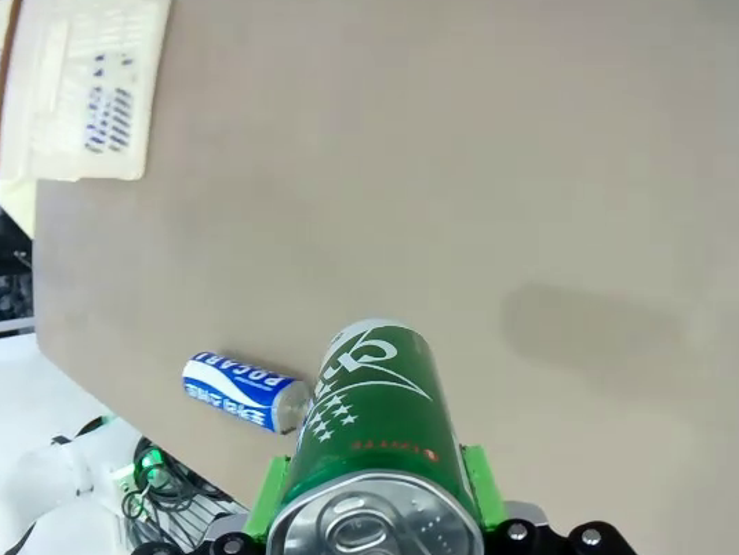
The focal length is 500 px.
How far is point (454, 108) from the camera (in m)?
0.306
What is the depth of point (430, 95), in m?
0.314
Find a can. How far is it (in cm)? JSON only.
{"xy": [375, 534], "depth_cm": 9.3}
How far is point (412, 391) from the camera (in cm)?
12.4
